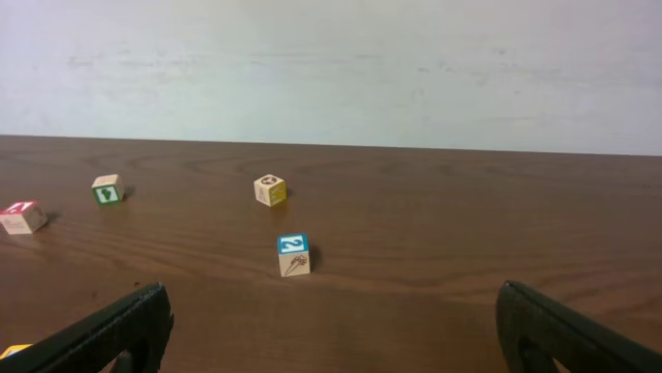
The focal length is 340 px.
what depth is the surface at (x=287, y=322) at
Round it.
29 cm.
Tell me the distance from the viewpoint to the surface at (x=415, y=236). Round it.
39 cm.
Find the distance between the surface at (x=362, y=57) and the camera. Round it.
58 cm.
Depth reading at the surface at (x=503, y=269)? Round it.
34 cm.
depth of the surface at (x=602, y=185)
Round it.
48 cm.
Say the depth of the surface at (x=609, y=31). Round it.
50 cm.
